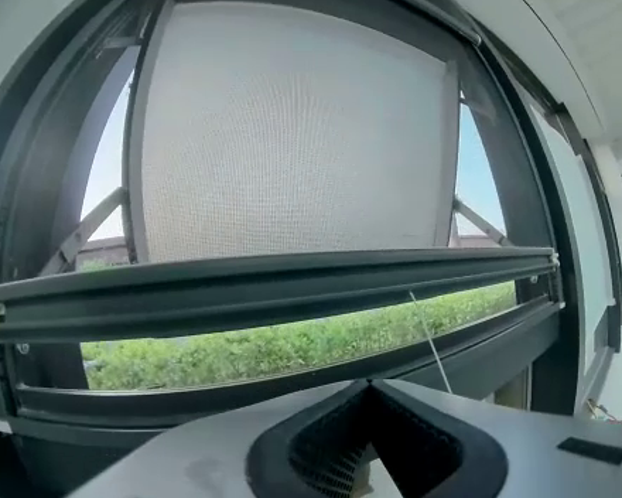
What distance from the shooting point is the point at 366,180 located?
498 millimetres

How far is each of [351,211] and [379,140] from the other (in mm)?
193

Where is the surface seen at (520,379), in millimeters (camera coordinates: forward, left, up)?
(303, -504, -321)

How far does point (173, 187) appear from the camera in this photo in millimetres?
416

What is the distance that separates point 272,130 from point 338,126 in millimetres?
147

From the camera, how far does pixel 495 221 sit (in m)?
0.407

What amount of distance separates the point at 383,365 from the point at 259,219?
38.3 centimetres

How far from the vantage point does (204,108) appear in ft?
1.321

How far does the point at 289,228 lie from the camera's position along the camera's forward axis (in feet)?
1.566

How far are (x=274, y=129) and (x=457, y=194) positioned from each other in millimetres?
507

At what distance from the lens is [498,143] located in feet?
1.249

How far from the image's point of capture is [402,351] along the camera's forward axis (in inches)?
6.57

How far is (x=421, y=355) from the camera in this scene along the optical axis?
16.6 cm

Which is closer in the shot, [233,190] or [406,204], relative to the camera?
[233,190]

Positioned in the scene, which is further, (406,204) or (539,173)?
(406,204)

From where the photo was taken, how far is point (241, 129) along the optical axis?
426 millimetres

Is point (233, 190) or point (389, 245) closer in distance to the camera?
point (233, 190)

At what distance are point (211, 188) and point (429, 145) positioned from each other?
55.2 cm

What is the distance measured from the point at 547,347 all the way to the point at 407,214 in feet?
1.500

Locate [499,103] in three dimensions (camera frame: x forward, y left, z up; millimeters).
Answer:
(348, -429, 382)

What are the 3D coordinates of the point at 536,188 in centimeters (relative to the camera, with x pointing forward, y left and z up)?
(28.6, -45.0, 14.5)
